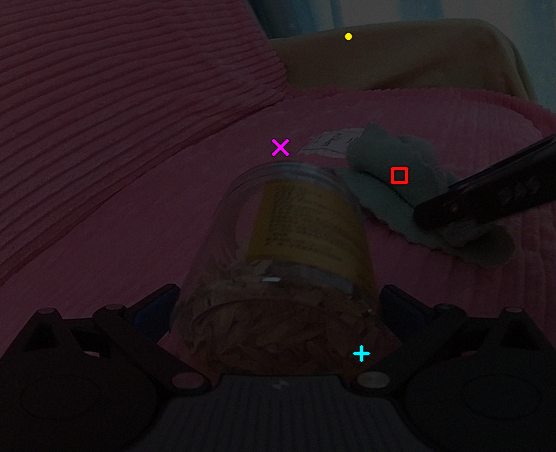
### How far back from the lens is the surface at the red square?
About 201 mm

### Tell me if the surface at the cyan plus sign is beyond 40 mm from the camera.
Yes

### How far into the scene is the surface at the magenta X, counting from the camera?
About 384 mm

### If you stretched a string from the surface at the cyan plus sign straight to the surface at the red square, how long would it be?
About 144 mm

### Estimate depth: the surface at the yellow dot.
About 548 mm

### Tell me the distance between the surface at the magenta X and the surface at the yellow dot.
About 364 mm

